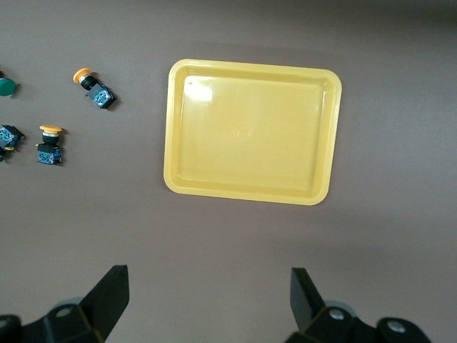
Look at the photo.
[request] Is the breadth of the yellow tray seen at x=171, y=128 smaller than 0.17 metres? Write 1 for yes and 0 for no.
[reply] 0
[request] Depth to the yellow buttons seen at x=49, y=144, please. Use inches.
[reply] 22.6 inches
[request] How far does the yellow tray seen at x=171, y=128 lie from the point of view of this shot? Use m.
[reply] 0.554 metres
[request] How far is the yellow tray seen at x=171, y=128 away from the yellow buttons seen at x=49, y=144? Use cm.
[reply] 26.4 centimetres
